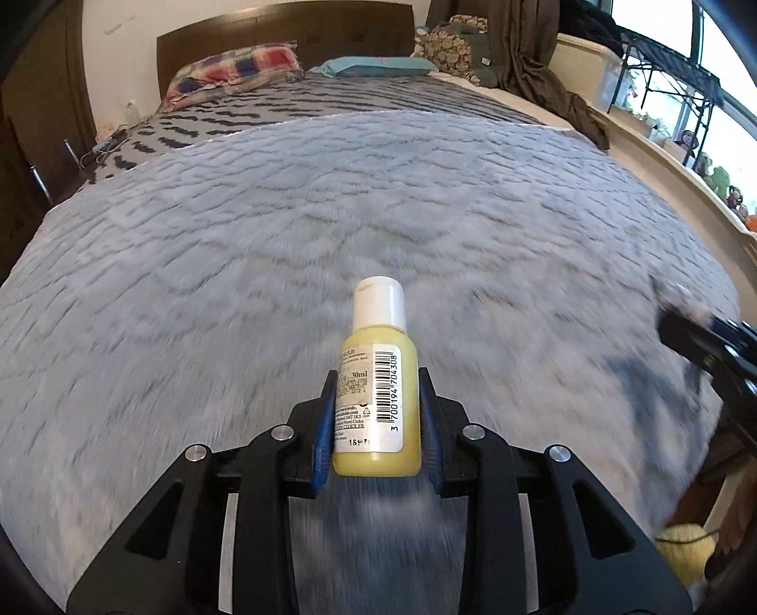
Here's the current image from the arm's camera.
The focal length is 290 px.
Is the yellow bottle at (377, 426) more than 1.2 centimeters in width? Yes.
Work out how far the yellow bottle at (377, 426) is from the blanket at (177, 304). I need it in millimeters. 174 millimeters.
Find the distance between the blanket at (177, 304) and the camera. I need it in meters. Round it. 0.17 meters.
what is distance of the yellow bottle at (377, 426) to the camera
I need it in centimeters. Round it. 9 centimeters.
